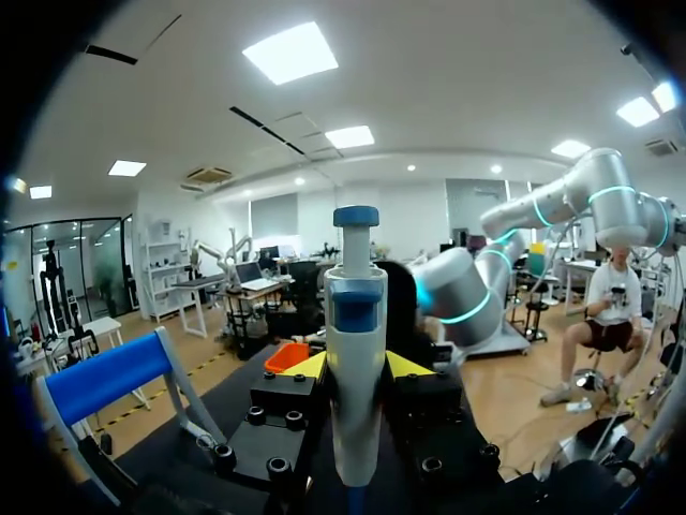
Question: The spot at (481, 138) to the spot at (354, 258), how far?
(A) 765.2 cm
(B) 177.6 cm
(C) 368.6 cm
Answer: (C)

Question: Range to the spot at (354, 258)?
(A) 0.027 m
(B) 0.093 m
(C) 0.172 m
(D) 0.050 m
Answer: (B)

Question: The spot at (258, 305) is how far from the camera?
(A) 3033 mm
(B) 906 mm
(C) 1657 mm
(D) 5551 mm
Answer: (A)

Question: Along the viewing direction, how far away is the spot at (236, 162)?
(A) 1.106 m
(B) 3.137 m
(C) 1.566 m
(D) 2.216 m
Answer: (B)

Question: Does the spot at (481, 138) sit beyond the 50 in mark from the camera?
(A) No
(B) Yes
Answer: (B)

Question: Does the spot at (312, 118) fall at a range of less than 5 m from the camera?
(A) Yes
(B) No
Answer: (A)

